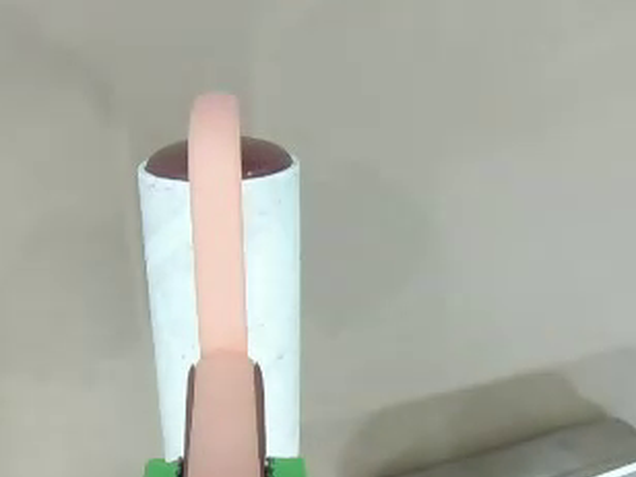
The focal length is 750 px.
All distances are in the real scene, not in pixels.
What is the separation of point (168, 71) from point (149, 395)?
0.126 meters

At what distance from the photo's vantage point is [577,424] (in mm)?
373

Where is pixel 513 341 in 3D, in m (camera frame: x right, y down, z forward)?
(0.092, 0.047, 0.342)

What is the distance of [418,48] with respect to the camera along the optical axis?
0.933ft

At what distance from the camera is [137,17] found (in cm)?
24.6

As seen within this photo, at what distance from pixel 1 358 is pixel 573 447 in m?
0.268

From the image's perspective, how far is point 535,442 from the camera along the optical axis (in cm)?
35.8

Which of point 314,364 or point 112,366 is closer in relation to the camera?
point 112,366

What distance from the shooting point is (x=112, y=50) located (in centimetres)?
24.6

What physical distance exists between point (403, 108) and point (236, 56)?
0.069 meters

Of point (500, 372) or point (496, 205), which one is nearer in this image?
point (496, 205)

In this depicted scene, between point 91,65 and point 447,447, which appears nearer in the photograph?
point 91,65

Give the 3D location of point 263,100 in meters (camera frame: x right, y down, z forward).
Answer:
(-0.019, -0.050, 0.269)

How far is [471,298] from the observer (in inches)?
12.82

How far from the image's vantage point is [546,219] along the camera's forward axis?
1.078 feet

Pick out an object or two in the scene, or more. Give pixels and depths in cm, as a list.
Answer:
- roll (269, 273): 18.8 cm

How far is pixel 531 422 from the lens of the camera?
36.1cm

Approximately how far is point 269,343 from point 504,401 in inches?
7.74
